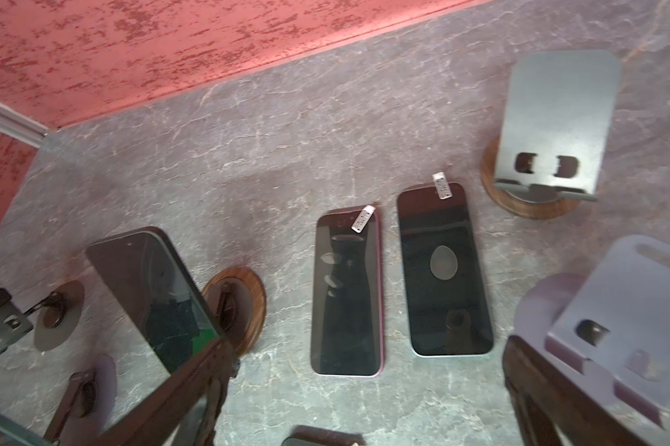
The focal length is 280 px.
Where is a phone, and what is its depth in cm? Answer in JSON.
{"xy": [347, 270], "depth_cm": 28.4}
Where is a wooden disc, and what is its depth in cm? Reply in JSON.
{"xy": [552, 209], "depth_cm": 25.4}
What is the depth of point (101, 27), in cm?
42.7
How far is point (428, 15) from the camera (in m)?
0.401
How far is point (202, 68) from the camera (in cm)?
50.2
